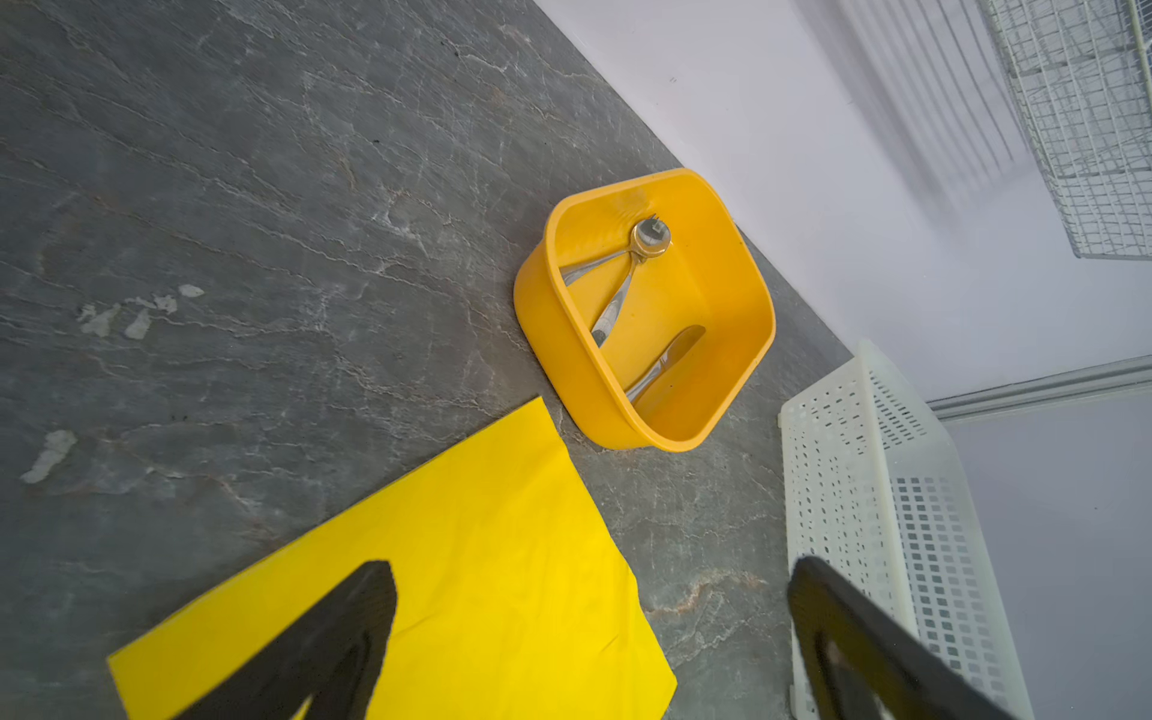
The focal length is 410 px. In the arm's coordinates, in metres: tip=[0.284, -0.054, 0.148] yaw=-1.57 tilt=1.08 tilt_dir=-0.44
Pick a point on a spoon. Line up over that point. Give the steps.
Spoon: pixel (645, 243)
Spot straight below the gripper: (395, 578)
Offset right in the image ≈ 0.166 m
Offset up in the image ≈ 0.255 m
Image right, in the arm's axes = (cos(yaw), sin(yaw)) = (cos(-1.57), sin(-1.57)) = (0.001, -1.000)
Image up, in the arm's axes = (-sin(yaw), cos(yaw)) = (1.000, 0.001)
Move = offset right × image right + offset up × image up = 0.166 × (0.001, -1.000) + 0.255 × (1.000, 0.001) = (0.255, -0.166) m
Target = tip + move = (0.284, -0.054) + (0.255, -0.166) = (0.539, -0.220) m
Distance to move = √(0.255² + (-0.166)²) = 0.304 m
Already lined up (within 0.02 m)? 0.304 ≥ 0.02, so no
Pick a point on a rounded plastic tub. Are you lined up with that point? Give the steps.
Rounded plastic tub: pixel (702, 286)
Spot straight below the gripper: (395, 578)
Offset right in the image ≈ 0.250 m
Offset up in the image ≈ 0.247 m
Image right, in the arm's axes = (cos(yaw), sin(yaw)) = (cos(-1.57), sin(-1.57)) = (0.001, -1.000)
Image up, in the arm's axes = (-sin(yaw), cos(yaw)) = (1.000, 0.001)
Move = offset right × image right + offset up × image up = 0.250 × (0.001, -1.000) + 0.247 × (1.000, 0.001) = (0.247, -0.250) m
Target = tip + move = (0.284, -0.054) + (0.247, -0.250) = (0.531, -0.304) m
Distance to move = √(0.247² + (-0.250)²) = 0.351 m
Lined up (within 0.02 m)? 0.351 ≥ 0.02, so no
